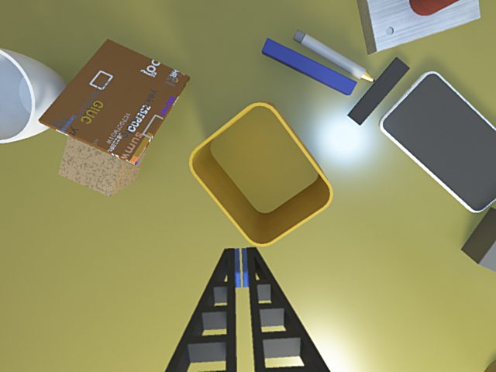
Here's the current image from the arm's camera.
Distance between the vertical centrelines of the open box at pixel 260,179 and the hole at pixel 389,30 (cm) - 17 centimetres
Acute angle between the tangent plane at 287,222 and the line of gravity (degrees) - 0°
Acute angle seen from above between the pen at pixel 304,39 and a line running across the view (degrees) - 29°
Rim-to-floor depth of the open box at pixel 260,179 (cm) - 8 centimetres
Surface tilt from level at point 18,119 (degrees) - 75°
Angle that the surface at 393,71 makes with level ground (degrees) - 0°
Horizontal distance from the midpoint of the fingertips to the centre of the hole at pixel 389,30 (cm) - 17 centimetres
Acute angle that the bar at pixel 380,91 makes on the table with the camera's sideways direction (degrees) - 53°
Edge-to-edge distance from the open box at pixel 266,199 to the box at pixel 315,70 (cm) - 4 centimetres
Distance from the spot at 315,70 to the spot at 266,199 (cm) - 15 centimetres
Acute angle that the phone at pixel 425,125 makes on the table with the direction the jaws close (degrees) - 42°
